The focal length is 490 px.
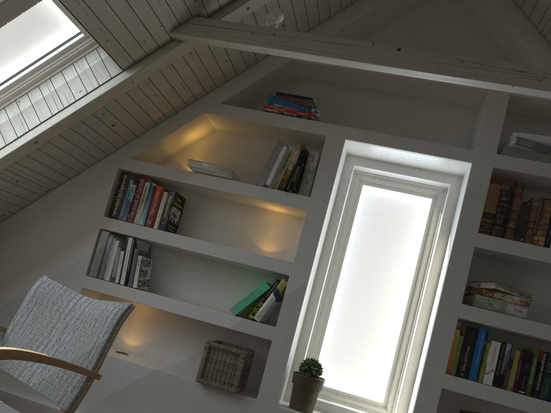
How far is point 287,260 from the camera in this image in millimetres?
2558

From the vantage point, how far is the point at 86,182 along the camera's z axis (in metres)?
2.65

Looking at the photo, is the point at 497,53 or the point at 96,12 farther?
the point at 497,53

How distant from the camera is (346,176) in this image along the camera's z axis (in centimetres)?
262

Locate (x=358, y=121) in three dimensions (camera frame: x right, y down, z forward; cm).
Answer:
(44, -45, 268)

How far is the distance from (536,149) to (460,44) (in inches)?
29.3

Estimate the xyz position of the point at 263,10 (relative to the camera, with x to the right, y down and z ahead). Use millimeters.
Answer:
(-54, -870, 2328)

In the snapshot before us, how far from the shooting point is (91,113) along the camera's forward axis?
232cm

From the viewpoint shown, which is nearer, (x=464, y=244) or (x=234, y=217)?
(x=464, y=244)

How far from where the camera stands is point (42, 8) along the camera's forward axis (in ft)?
6.76

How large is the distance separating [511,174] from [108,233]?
201cm

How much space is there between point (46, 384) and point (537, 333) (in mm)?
1941

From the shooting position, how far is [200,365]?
2.25 m

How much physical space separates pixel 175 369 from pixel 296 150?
128 cm

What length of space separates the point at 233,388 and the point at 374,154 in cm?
135

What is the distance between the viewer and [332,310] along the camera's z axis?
2606 mm

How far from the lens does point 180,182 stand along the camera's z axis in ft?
8.42

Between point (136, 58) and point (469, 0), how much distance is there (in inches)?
67.5

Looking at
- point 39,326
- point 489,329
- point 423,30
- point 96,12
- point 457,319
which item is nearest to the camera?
point 39,326

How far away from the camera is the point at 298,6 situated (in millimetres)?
2431

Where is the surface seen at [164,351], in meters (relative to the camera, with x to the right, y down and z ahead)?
(-0.59, 0.77, 2.55)

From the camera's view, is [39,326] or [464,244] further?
[464,244]

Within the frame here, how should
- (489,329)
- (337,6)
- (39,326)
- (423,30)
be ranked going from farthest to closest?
1. (423,30)
2. (337,6)
3. (489,329)
4. (39,326)
